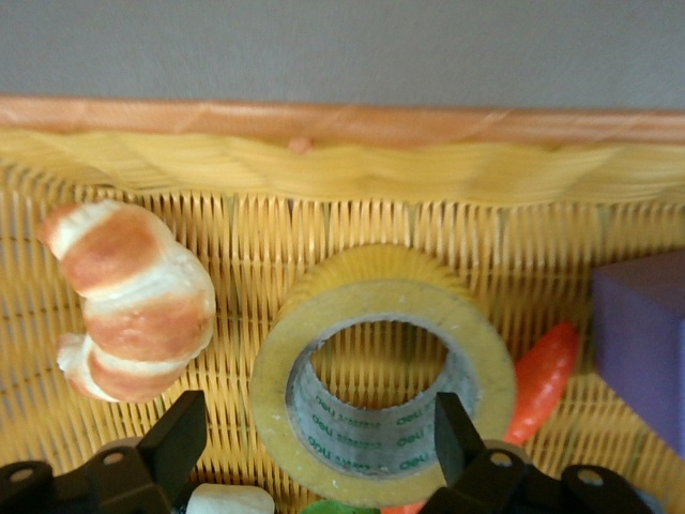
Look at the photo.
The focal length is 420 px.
How long would the croissant seen at (135, 295) be if I held it up to a ruler (centimeters)?
Answer:
9.3 cm.
Next, the distance between the croissant seen at (135, 295) and the tape seen at (385, 301). (Unit: centimeters)
Answer:
10.0 cm.
So how far away from us is the croissant seen at (135, 295) in this picture (centimeters)?
Answer:
16.6 cm.
